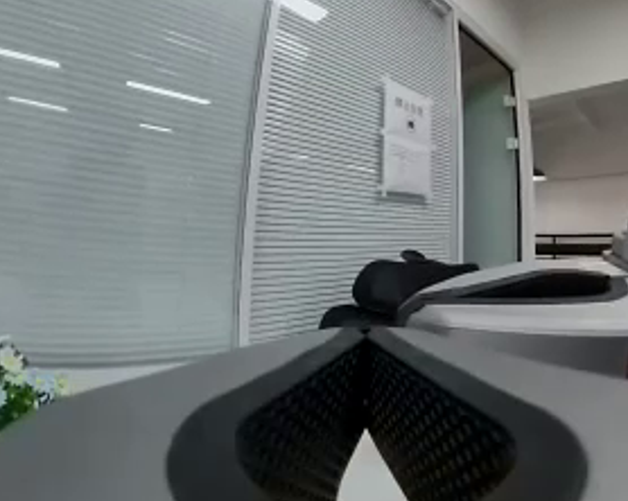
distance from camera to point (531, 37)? 2.05 m.
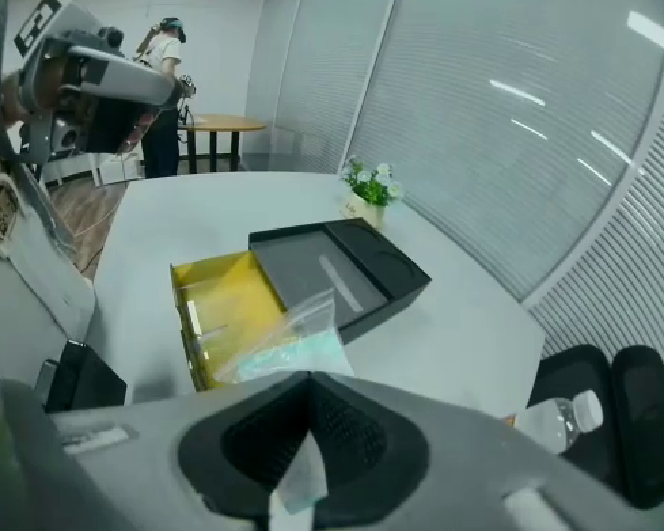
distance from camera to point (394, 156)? 0.89 m.
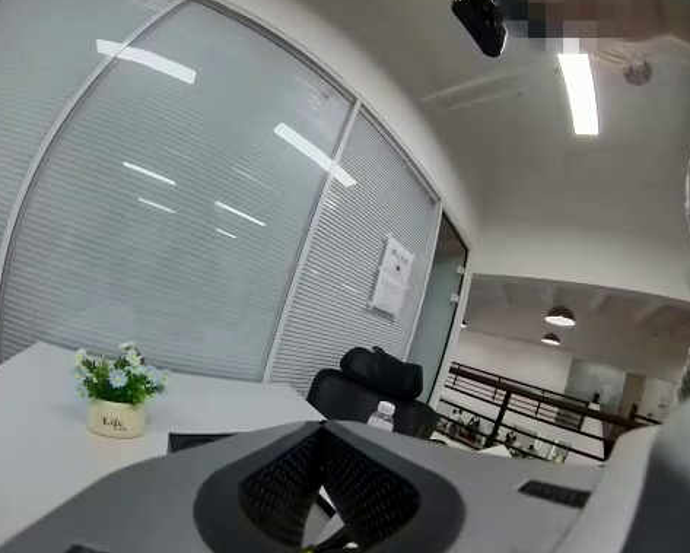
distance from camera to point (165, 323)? 0.63 m.
